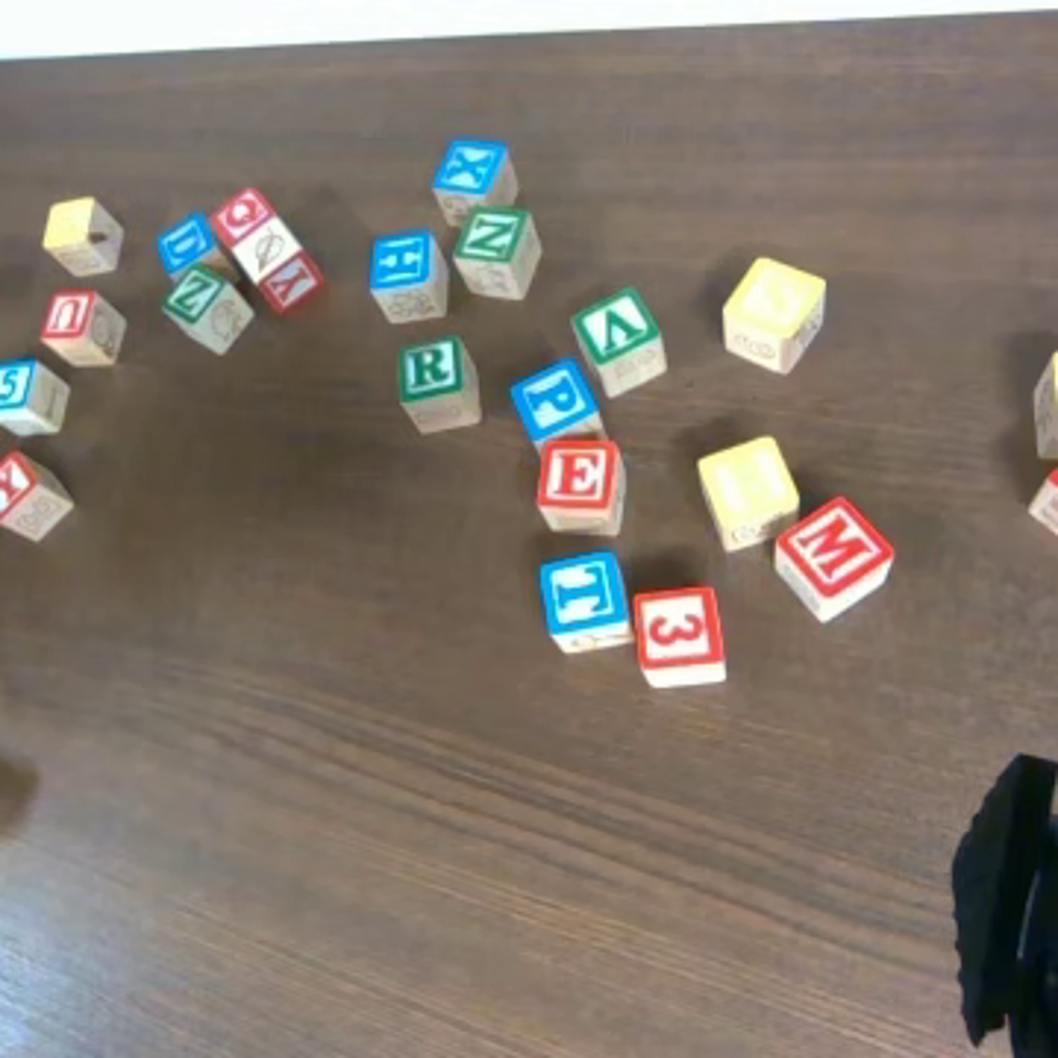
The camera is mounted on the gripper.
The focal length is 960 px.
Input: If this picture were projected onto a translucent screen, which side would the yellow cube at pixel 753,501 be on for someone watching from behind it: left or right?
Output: left
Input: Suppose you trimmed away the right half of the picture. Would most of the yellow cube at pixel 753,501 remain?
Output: no
